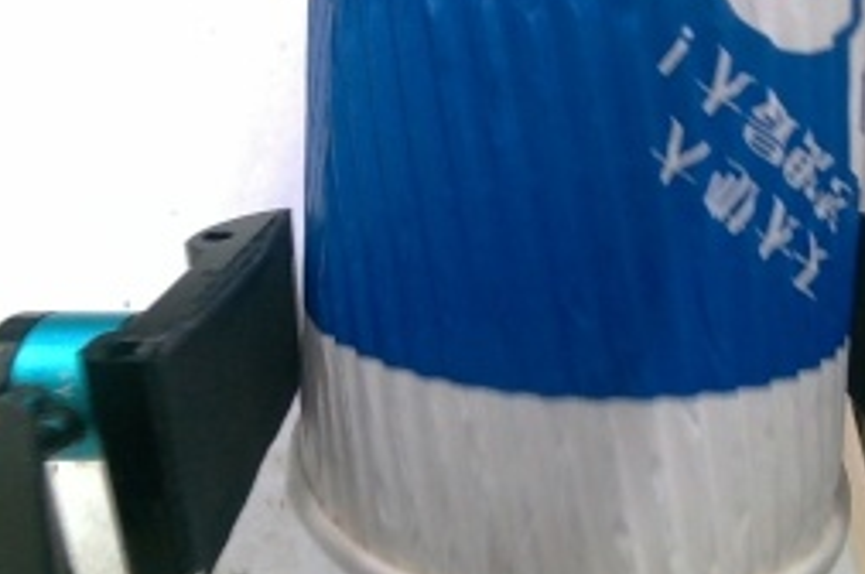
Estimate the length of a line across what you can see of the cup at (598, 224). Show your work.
True size ≈ 6.0 cm
Edge pixels: (307, 218), (857, 231)
Size in the image = √((857 − 307)² + (231 − 218)²) = 550 px
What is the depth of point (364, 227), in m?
0.08
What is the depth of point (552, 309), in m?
0.07
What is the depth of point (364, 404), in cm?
8.0
